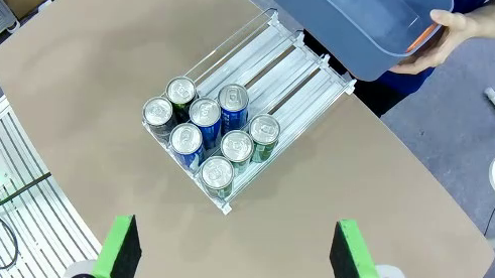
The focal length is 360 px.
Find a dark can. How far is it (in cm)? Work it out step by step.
Position in the image: (233, 96)
Opposite edges: (222, 109), (247, 106)
Apparent span = √((247 − 222)² + (109 − 106)²) = 25 px
Actual span ≈ 4.1 cm
Distance from the camera = focal length × actual span / apparent span = 360 × 4.1 / 25 = 59.0 cm
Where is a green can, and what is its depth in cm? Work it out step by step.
Position in the image: (264, 126)
Opposite edges: (252, 138), (278, 138)
Apparent span = 278 − 252 = 26 px
Actual span ≈ 4.2 cm
Distance from the camera = focal length × actual span / apparent span = 360 × 4.2 / 26 = 58.2 cm
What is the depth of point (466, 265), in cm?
62.7
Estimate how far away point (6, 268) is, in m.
0.740
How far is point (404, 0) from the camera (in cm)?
52.6
